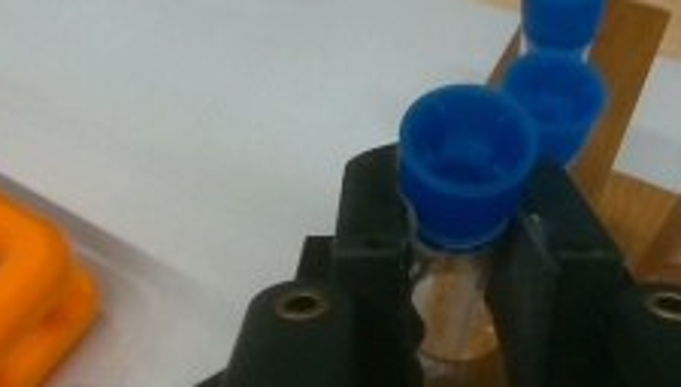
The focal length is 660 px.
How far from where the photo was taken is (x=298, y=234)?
238 mm

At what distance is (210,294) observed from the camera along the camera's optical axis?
22.7 cm

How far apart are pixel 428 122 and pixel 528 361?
3.2 cm

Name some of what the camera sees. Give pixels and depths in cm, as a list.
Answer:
- blue-capped tube [464, 161]: 8.6 cm

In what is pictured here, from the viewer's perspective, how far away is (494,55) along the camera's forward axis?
28.4 cm

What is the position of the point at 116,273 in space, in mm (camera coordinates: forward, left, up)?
(235, 77, -28)

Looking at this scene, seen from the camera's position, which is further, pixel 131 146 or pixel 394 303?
pixel 131 146

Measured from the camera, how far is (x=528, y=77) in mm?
86

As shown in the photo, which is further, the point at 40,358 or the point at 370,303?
the point at 40,358

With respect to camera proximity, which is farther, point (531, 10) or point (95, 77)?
point (95, 77)

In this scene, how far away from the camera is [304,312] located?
70mm

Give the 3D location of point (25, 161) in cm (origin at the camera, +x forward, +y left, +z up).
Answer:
(26.9, 12.5, 1.3)

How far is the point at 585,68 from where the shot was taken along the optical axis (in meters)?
0.084

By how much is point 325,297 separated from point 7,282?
137 mm

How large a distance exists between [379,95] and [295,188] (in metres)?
0.058

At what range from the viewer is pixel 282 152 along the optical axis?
0.261 m

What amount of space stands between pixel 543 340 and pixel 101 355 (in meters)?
0.177

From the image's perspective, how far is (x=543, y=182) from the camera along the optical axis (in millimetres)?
89
